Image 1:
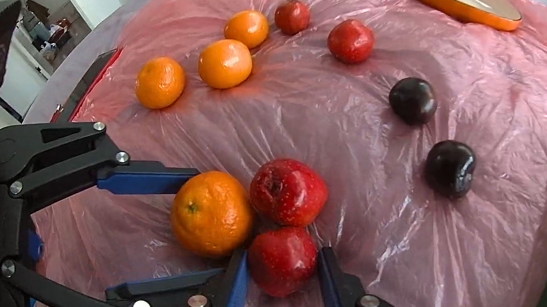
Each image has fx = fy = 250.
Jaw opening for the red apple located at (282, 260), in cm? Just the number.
3.0
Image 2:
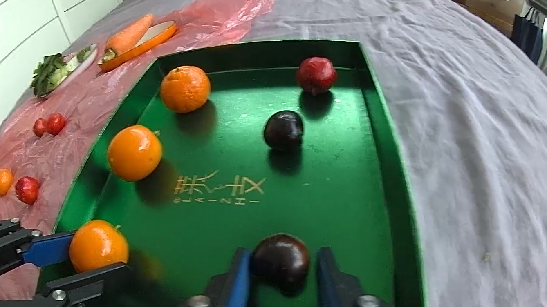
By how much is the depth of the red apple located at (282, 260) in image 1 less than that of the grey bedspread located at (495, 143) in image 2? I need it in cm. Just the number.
4.7
